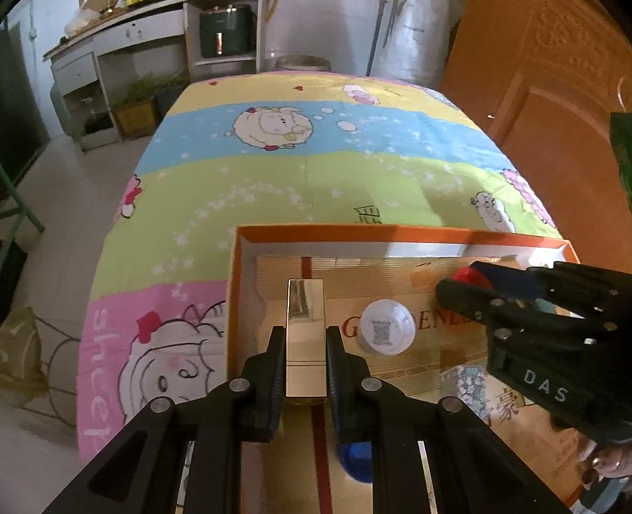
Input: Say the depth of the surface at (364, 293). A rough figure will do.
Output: It's about 0.15 m away.
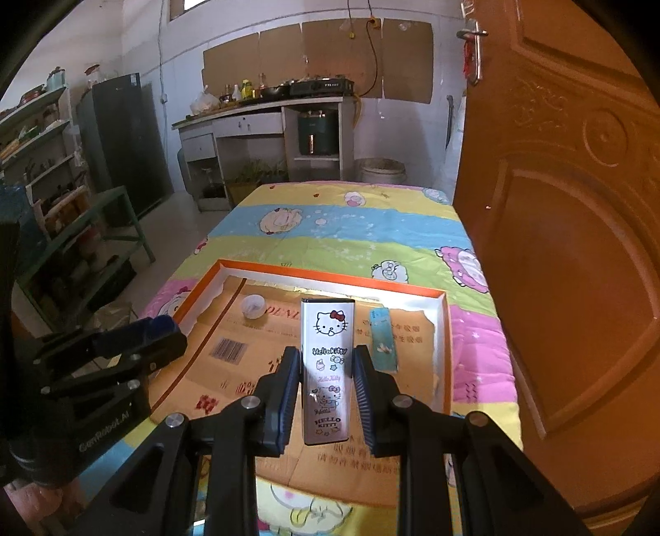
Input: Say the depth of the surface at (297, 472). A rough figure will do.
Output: It's about 0.16 m away.
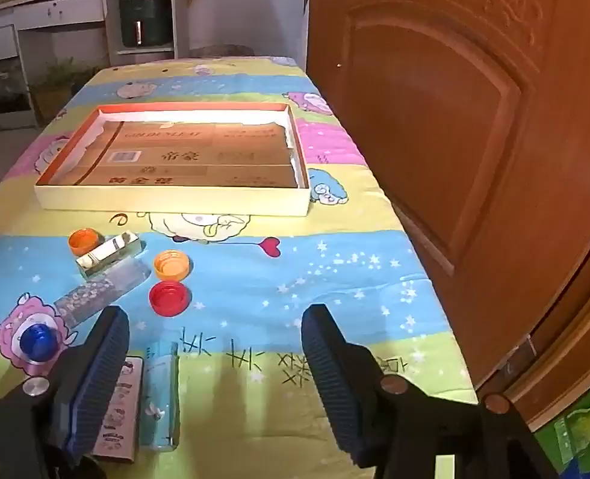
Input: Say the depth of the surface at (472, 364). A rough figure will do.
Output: It's about 0.65 m away.
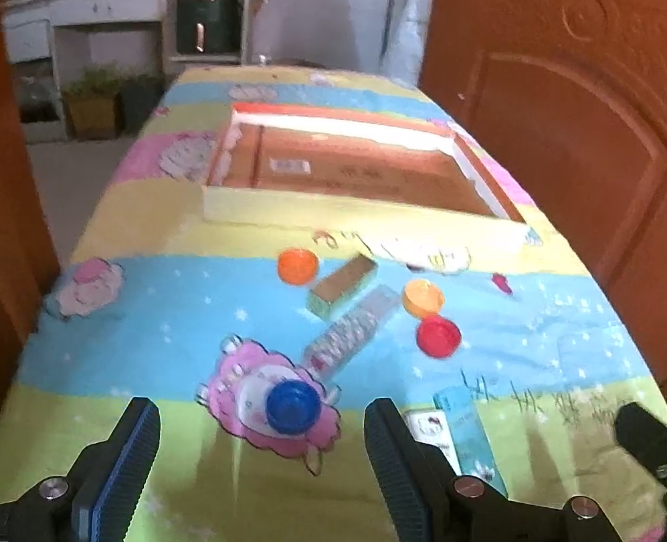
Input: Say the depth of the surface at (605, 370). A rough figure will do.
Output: It's about 0.29 m away.
